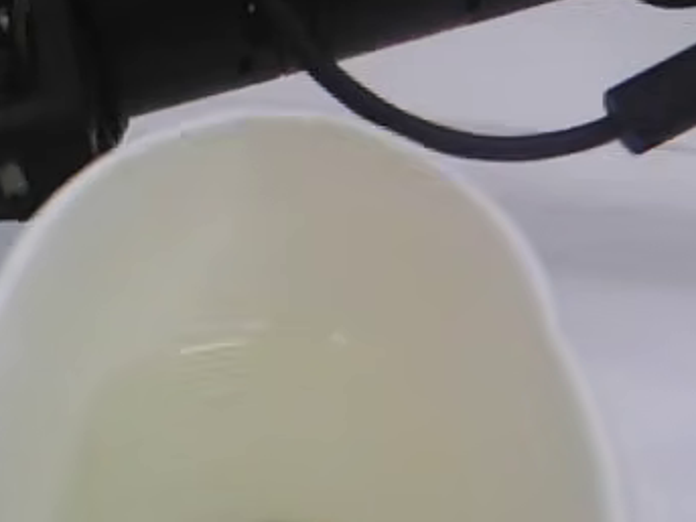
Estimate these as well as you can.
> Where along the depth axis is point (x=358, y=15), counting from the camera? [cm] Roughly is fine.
21 centimeters
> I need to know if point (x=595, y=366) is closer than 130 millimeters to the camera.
no
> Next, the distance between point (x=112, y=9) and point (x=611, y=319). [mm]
184 millimeters
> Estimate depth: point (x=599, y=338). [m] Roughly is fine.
0.30 meters
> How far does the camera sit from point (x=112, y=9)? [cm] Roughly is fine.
20 centimeters
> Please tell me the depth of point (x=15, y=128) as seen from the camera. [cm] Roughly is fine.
18 centimeters
